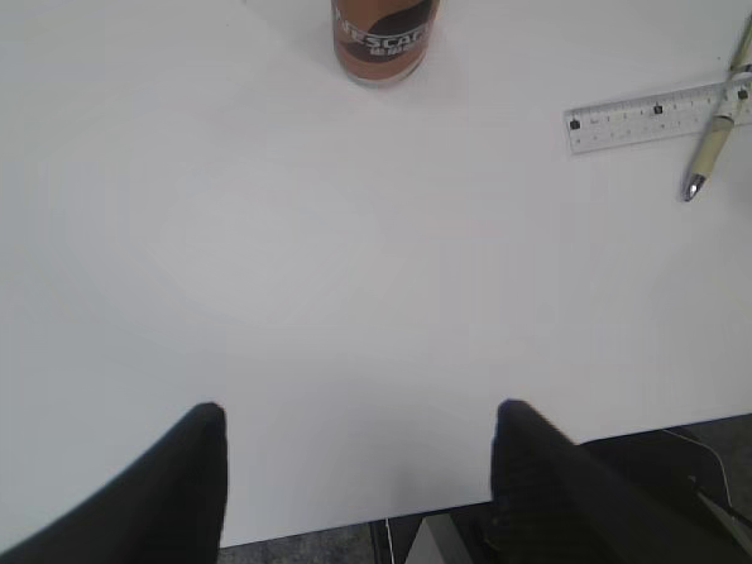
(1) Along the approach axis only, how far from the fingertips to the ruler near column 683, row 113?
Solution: 29.9 centimetres more.
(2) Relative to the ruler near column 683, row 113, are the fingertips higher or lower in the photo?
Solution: In the photo, the fingertips appear lower than the ruler near column 683, row 113.
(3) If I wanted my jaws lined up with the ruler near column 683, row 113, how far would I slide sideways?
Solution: Probably 20.2 centimetres to the right.
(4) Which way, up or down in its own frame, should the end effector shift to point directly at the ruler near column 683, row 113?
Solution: Move up.
